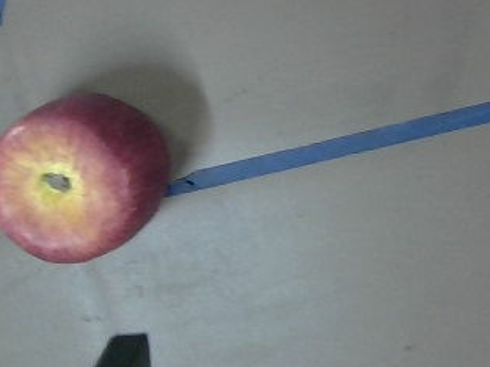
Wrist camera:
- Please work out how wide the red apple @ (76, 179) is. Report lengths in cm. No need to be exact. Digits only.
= 8
